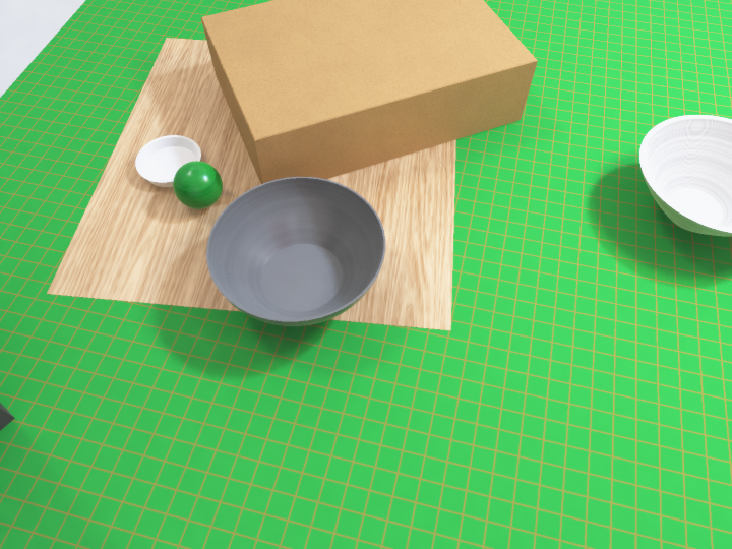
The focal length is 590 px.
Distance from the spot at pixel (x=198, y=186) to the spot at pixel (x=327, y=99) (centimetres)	12.6
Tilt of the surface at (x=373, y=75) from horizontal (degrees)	0
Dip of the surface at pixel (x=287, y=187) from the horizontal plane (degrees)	73
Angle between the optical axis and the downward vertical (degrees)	33
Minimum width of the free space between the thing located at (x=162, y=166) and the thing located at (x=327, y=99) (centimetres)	3.9
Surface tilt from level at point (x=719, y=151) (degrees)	52
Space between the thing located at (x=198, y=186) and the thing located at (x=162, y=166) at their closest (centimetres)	0.6
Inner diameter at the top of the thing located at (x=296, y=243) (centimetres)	12.5
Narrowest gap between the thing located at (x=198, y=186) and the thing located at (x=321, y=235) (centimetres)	4.2
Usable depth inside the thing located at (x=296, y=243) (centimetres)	4.4
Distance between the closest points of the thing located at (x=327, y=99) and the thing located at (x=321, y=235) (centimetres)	2.8
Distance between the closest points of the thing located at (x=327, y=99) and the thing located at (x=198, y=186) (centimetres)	3.1
